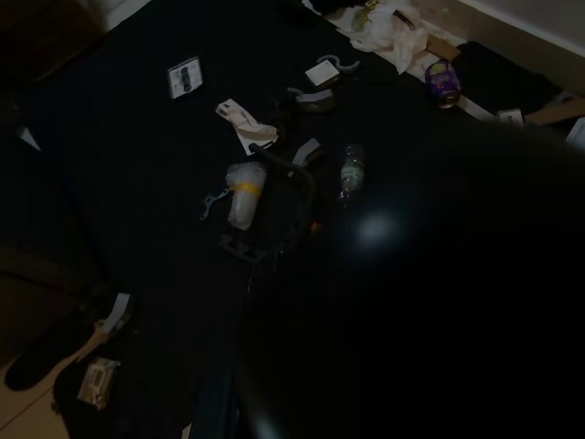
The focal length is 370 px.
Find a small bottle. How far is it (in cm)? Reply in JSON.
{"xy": [352, 169], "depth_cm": 77.2}
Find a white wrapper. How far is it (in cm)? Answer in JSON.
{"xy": [247, 177], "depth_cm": 83.0}
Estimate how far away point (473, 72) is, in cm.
86.1
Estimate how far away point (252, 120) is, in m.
0.924
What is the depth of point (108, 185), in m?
0.991
